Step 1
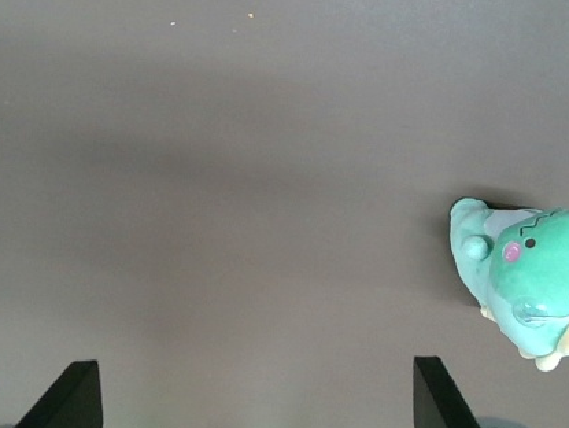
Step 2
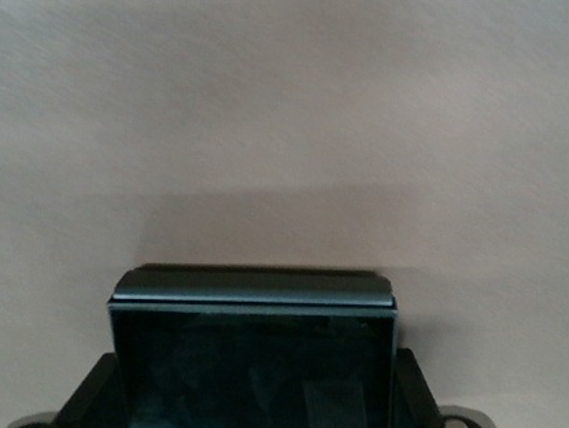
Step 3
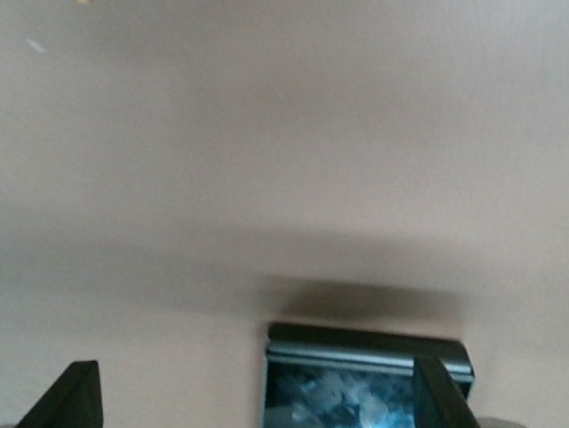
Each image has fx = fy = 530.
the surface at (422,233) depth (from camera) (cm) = 17.6
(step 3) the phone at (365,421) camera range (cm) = 19.4
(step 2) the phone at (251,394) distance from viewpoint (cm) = 13.7
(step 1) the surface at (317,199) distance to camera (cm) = 58.1
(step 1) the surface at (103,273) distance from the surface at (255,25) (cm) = 33.7
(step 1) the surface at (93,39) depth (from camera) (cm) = 54.1
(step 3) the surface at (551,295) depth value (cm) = 18.3
